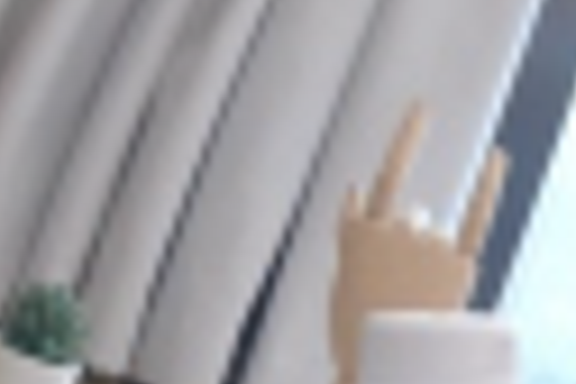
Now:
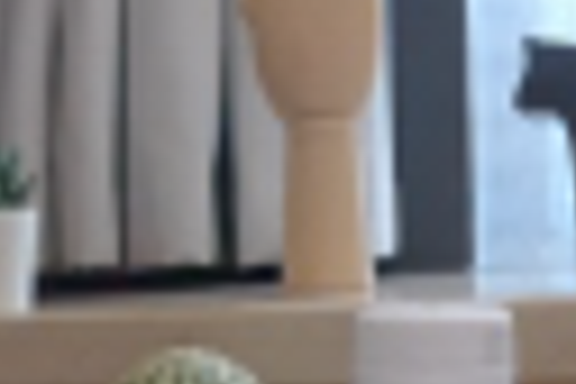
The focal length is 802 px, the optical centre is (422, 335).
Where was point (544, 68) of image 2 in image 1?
out of view
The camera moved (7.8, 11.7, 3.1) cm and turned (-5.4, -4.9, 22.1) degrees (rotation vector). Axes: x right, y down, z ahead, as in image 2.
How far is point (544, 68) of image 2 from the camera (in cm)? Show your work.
Match in image 1: out of view, so can't triangulate
Depth by eye: about 45.2 cm
